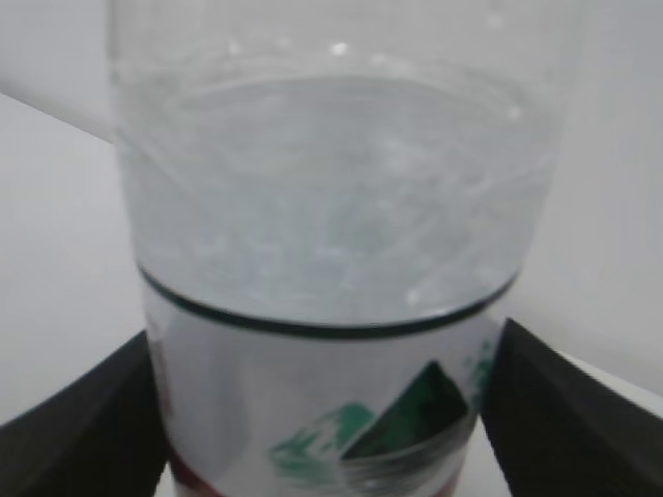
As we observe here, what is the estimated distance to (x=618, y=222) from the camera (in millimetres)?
223

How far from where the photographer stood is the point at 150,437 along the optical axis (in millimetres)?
90

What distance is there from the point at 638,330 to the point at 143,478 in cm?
22.7

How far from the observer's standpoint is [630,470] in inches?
2.47

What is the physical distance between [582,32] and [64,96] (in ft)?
1.349

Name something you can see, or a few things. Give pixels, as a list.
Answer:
- water (333, 197)

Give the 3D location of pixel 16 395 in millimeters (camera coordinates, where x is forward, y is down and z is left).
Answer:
(189, 61, 117)

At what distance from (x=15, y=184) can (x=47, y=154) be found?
1.95 inches

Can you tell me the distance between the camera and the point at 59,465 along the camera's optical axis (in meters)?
0.063

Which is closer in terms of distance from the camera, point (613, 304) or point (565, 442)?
point (565, 442)

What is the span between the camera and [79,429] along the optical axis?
6.9 centimetres

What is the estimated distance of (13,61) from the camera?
0.470 meters

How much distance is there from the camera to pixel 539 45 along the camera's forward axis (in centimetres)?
22.0

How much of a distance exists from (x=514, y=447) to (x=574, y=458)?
0.018 metres

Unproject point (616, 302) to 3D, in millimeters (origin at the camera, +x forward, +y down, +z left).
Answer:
(236, 34, -130)

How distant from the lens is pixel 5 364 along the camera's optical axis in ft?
0.659

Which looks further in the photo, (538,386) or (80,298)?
(80,298)

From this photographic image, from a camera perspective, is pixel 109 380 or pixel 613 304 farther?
pixel 613 304
